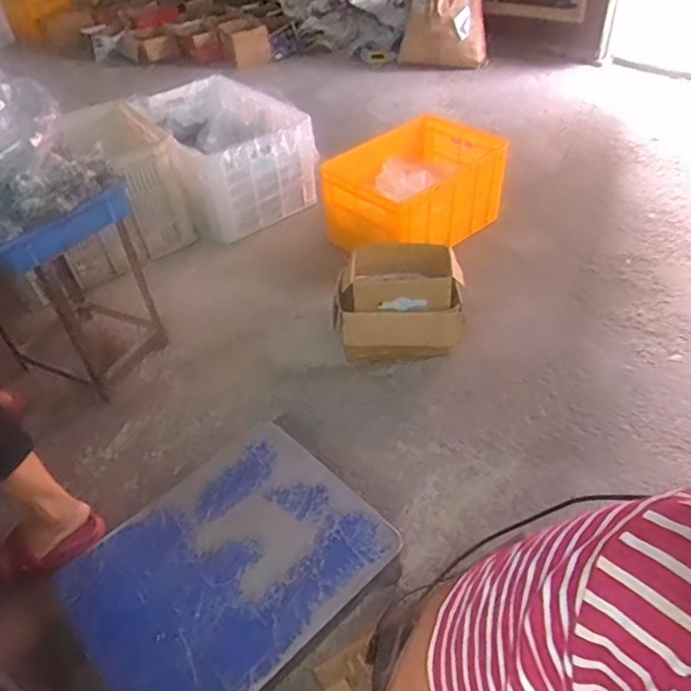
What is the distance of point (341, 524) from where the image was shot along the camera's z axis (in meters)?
1.043

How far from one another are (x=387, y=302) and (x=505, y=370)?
1.079ft

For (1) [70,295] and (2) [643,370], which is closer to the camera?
(2) [643,370]

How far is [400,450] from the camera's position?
129.1 centimetres

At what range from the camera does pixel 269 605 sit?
0.951m

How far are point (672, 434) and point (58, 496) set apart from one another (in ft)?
4.121

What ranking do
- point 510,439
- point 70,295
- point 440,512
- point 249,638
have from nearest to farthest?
point 249,638, point 440,512, point 510,439, point 70,295

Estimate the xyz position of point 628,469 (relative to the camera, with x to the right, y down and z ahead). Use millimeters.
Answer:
(588, 258, 1213)

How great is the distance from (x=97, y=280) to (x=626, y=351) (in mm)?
1512

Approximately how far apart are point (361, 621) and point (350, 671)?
0.345 metres

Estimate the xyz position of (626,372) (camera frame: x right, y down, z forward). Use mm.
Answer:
(662, 63, 1379)

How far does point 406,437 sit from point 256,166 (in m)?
1.029

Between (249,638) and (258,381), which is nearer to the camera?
(249,638)

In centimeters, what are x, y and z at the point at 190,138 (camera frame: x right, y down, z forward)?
(-58.9, -78.7, 222.9)

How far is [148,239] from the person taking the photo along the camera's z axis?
187.5 centimetres

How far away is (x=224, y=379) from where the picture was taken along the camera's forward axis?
1429 mm

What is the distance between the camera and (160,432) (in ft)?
4.472

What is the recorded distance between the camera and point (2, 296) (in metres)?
1.412

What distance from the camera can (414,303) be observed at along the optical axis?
1371 mm

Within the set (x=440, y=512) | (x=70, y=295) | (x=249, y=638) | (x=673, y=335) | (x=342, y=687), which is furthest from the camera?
(x=70, y=295)

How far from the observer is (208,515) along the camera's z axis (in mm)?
1090

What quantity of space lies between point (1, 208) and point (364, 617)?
97.6 cm

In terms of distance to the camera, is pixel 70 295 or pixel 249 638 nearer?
pixel 249 638
